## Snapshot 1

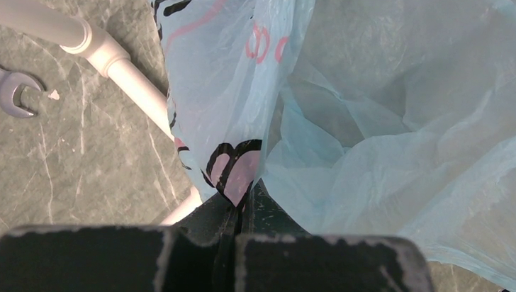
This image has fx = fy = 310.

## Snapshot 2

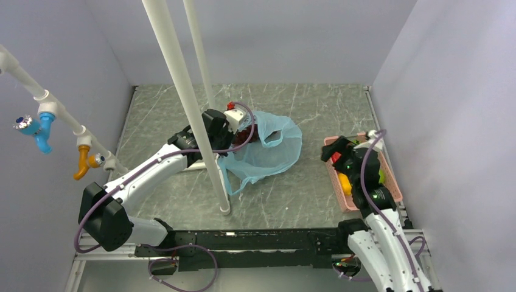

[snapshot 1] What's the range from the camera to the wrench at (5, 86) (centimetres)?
32.2 cm
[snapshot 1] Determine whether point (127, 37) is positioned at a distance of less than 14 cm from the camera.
Nope
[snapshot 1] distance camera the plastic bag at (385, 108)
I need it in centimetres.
29.7 cm
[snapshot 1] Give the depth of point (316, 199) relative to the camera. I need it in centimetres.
28.7 cm
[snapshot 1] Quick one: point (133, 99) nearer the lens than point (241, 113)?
Nope
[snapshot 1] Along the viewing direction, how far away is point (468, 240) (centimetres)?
28.9 cm
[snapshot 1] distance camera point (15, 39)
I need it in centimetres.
32.4 cm
